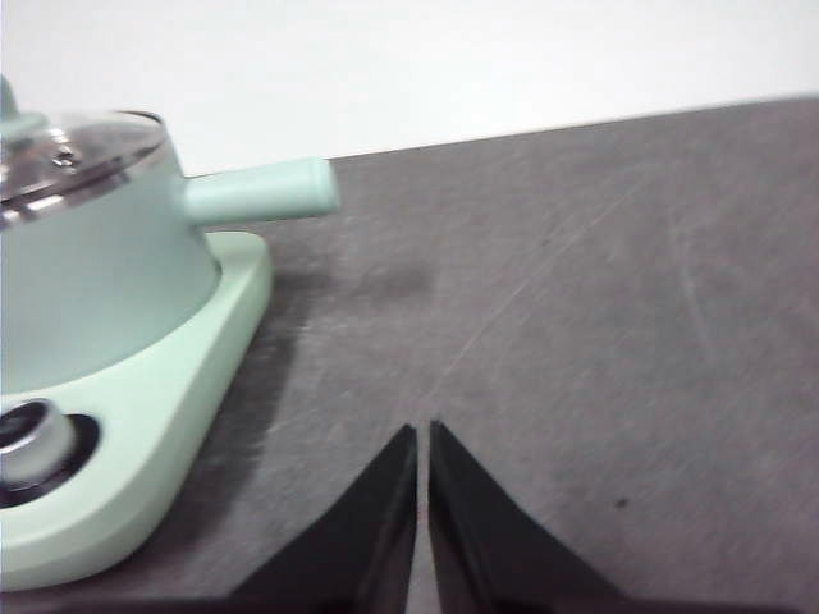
[request] Figure out whether the mint green steamer @ <96, 274> lies left or right of the hand.
[reply] left
[request] From the fingertips, how far forward (along the gripper axis) is the steel knob @ <32, 441>?
[reply] 85 mm
[request] how far is the steel knob @ <32, 441> off the gripper centerline, left or right?
[reply] left 150 mm
[request] Robot, how far forward along the tool axis is the mint green steamer @ <96, 274> from your fingertips?
[reply] 153 mm
